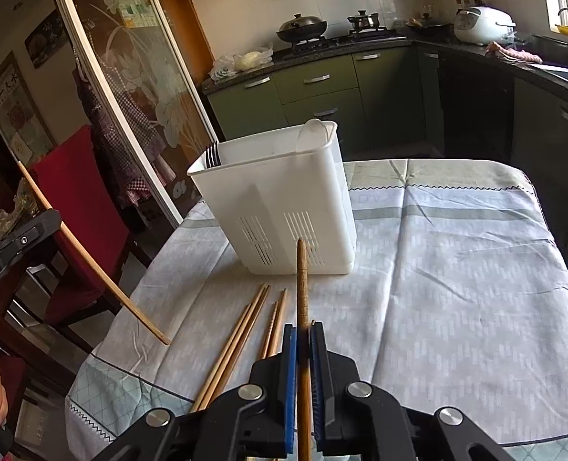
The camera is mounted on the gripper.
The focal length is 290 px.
camera range to the spot at (187,167) (centimeters): 127
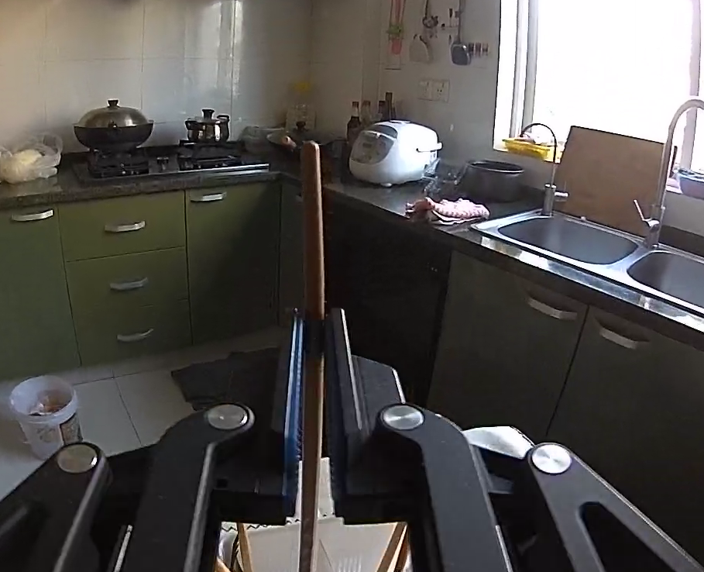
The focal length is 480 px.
camera range to the spot at (630,347) (centimeters): 84
